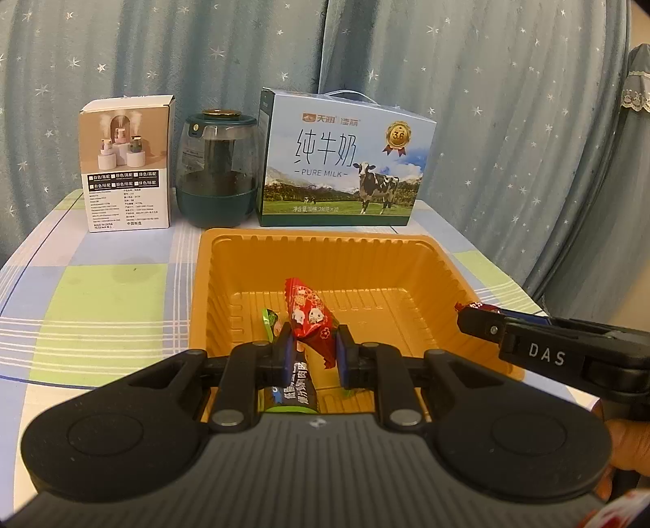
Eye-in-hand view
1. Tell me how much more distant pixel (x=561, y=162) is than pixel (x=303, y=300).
65.5 centimetres
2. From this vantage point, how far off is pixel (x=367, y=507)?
3.6 centimetres
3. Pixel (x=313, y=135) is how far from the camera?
40.5 centimetres
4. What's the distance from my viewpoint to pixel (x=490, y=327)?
17.3 centimetres
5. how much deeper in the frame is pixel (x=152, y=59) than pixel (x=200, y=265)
17.0 centimetres
